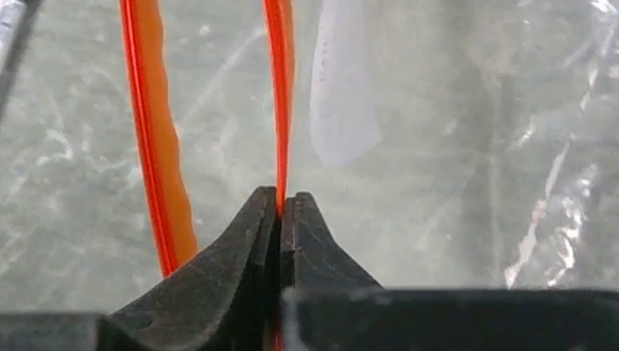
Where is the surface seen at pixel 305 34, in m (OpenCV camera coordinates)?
(-0.002, -0.072, 0.318)

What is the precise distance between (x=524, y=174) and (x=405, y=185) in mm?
53

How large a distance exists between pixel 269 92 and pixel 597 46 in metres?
0.154

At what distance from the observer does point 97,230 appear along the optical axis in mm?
345

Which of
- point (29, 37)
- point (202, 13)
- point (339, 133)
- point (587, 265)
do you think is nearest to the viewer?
point (587, 265)

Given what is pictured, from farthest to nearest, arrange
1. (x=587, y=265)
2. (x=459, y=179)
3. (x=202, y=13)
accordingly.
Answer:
(x=202, y=13) > (x=459, y=179) > (x=587, y=265)

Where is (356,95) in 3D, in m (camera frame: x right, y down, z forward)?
(0.023, -0.039, 0.305)

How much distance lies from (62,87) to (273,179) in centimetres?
14.9

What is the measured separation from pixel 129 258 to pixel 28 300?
0.069 metres

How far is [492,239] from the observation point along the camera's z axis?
276mm

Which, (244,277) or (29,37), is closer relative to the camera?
(244,277)

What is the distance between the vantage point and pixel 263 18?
1.078 feet

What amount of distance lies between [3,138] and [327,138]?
0.204m

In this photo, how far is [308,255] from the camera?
0.101 metres

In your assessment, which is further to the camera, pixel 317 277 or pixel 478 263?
pixel 478 263

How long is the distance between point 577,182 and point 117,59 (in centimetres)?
24.8

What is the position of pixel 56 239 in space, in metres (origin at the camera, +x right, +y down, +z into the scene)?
(-0.141, 0.035, 0.354)

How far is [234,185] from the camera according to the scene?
0.321 metres

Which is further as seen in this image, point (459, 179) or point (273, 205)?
point (459, 179)

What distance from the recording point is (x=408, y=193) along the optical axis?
291 millimetres

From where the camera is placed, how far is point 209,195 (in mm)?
325

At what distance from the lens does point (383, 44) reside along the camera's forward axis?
0.304 metres

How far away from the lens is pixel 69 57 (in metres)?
0.368
